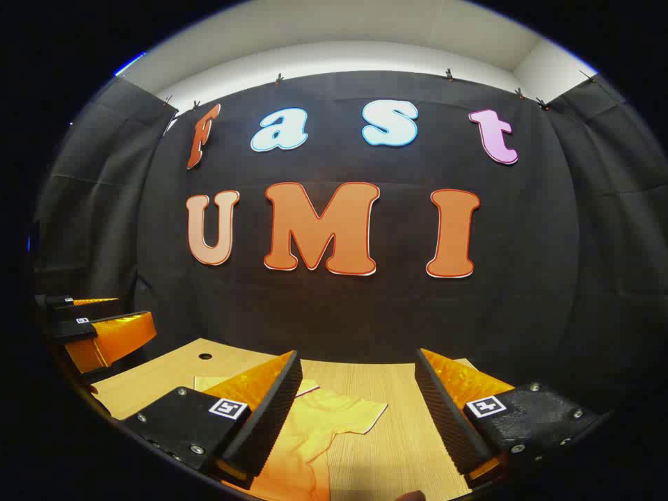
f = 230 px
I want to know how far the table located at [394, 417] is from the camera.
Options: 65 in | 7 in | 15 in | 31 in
15 in
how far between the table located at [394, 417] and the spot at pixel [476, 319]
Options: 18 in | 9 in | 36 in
18 in
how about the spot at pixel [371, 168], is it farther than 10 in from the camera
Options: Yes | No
Yes
